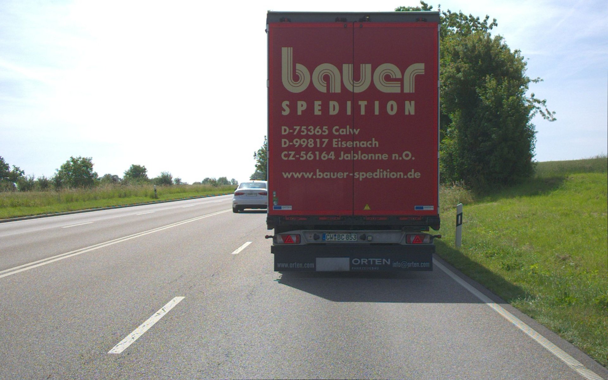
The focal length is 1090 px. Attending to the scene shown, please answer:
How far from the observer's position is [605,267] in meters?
18.6

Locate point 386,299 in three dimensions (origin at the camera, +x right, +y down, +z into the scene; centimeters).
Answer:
(105, 140, 1351)

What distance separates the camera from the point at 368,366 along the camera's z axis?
28.4ft

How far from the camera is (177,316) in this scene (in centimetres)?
1173

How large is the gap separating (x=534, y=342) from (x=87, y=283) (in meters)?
7.39

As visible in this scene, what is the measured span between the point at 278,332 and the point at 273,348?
1034 millimetres

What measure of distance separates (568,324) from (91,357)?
16.7 ft

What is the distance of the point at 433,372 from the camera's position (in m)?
8.54

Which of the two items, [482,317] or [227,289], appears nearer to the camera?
[482,317]

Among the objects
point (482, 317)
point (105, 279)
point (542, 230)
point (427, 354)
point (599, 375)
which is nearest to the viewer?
point (599, 375)

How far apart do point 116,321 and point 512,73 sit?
119 feet

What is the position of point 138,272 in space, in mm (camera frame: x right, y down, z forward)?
(-2594, 1359, 17234)

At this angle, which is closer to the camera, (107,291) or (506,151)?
(107,291)

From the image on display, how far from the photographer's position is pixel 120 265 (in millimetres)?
18633

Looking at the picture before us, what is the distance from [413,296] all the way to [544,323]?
262 centimetres

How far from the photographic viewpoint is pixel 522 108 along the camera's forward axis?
142 feet

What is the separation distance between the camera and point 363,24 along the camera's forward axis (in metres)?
15.6

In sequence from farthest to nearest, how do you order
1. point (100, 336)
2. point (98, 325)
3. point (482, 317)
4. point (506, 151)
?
point (506, 151) > point (482, 317) > point (98, 325) > point (100, 336)

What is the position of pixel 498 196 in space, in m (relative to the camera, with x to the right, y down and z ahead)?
(7.61, 0.40, 41.89)

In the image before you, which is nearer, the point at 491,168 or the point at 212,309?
the point at 212,309

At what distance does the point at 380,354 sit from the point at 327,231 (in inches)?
332

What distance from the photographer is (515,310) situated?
12523mm

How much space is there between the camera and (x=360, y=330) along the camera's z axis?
10.7 meters
